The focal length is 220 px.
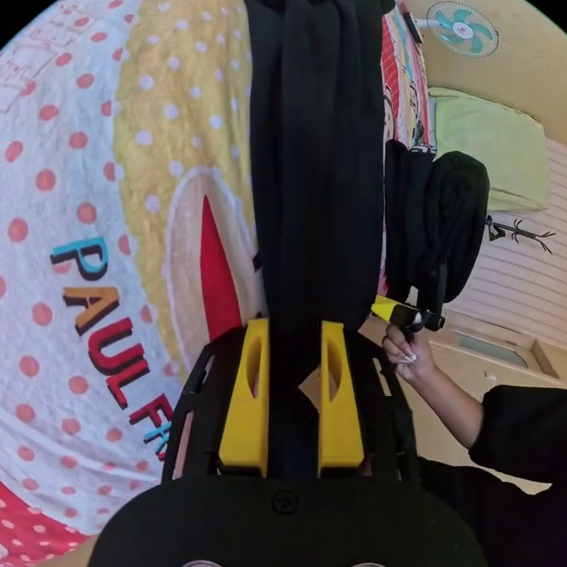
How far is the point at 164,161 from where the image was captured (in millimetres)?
88

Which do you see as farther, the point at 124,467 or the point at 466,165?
the point at 466,165

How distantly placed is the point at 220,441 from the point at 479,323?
2.698 m

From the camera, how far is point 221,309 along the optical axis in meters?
0.125

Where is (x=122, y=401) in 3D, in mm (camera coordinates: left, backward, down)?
(73, -76, 49)

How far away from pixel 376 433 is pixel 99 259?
11.9 centimetres

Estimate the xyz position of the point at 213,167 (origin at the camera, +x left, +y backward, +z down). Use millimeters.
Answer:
(37, -110, -62)

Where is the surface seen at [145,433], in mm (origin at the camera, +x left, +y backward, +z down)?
(72, -84, 72)

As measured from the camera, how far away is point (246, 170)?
0.129m

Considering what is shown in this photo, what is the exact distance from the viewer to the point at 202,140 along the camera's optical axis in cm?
10.1

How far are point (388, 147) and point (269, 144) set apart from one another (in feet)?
1.149

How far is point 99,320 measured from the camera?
0.070 m

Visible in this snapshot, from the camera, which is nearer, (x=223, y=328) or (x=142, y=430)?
(x=142, y=430)

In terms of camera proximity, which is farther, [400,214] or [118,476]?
[400,214]

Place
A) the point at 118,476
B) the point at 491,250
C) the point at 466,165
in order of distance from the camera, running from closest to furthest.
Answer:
the point at 118,476, the point at 466,165, the point at 491,250

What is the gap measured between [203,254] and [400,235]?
0.395 meters

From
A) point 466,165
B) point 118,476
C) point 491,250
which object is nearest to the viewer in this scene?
point 118,476

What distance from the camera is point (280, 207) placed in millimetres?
147

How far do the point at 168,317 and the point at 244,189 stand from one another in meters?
0.084

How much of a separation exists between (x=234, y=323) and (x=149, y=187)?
0.288 feet

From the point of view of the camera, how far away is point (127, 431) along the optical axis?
0.249 ft

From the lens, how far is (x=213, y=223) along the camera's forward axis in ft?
0.379

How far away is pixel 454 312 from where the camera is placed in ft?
6.422
